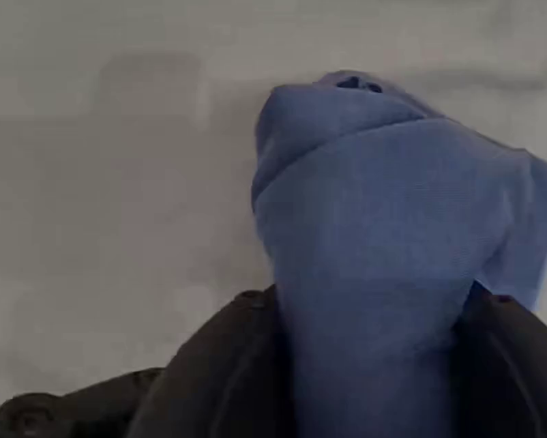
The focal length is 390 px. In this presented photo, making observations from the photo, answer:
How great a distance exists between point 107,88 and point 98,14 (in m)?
0.043

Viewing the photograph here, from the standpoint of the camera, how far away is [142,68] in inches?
7.44

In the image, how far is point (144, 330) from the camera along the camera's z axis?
0.191m

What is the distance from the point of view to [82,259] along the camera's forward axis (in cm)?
18.6

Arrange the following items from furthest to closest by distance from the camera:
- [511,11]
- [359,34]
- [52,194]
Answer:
[511,11], [359,34], [52,194]

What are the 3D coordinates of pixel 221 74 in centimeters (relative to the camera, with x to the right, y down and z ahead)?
(-3.0, -7.4, 19.6)

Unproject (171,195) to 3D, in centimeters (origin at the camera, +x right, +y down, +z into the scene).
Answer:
(-5.1, -1.0, 19.3)

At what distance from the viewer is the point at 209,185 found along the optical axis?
19.6 cm

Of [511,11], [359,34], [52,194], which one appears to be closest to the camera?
[52,194]

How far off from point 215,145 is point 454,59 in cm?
16.7

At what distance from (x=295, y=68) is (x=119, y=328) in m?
0.166

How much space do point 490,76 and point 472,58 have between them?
0.79 inches

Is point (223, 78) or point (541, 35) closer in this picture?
point (223, 78)

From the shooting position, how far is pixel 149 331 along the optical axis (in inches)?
7.56

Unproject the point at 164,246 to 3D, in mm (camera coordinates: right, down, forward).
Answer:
(-54, 15, 193)

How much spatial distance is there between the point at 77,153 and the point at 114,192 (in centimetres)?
2.7

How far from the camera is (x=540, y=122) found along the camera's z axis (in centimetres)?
23.8

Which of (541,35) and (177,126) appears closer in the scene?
(177,126)

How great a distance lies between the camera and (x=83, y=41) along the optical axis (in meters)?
0.183

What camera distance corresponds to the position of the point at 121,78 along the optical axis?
7.37 inches

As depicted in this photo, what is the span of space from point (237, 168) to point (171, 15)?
9.1cm

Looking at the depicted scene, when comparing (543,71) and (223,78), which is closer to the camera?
(223,78)

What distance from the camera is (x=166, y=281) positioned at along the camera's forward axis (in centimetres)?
19.3
